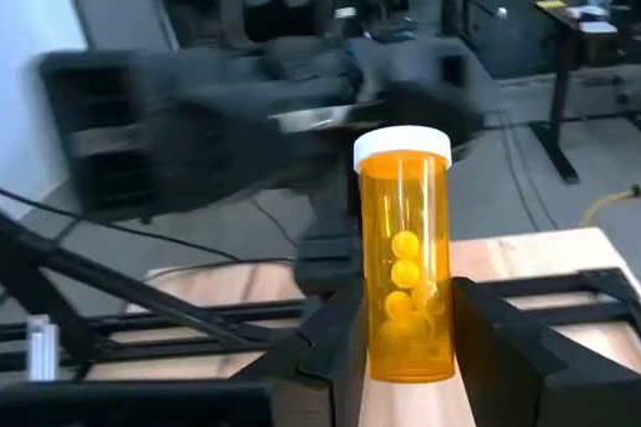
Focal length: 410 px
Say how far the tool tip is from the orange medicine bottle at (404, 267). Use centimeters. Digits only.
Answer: 1.3
